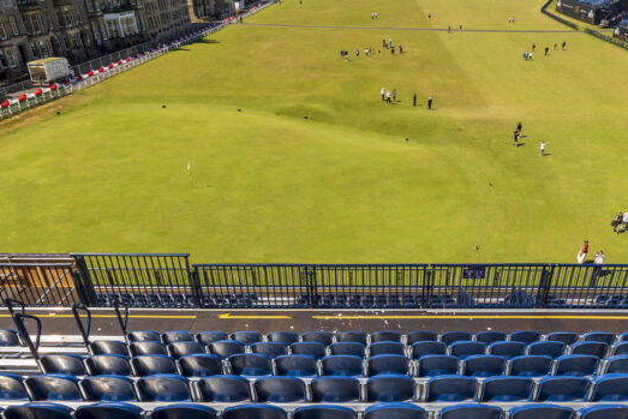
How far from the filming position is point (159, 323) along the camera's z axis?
13.9 meters

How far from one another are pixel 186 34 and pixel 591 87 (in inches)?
2248

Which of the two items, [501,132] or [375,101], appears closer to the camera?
[501,132]

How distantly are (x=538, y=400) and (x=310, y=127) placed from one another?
29.8 m

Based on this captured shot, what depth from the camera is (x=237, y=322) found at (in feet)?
45.1

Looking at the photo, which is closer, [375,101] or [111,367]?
[111,367]

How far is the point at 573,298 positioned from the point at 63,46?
209ft

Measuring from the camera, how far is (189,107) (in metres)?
41.3

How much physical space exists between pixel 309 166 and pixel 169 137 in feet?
36.1

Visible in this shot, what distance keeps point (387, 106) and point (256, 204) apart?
1990 cm

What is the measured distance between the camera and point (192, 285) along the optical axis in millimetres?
14354

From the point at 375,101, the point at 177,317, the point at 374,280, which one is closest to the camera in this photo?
the point at 177,317

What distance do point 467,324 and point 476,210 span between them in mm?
11303

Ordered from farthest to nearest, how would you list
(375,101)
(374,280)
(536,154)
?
(375,101)
(536,154)
(374,280)

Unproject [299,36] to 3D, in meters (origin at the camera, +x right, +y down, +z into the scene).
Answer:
(-1.46, -23.62, 72.25)

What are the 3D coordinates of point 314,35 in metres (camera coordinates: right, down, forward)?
(0.52, -24.12, 73.00)

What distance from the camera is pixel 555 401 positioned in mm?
7579

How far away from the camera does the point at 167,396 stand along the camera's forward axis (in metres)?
7.87

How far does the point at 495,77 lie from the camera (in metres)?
47.7

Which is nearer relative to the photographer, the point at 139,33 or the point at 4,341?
the point at 4,341

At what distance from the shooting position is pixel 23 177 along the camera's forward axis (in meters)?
29.8

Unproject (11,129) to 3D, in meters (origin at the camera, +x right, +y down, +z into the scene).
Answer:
(-20.92, -5.46, 38.71)

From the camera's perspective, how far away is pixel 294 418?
6485mm
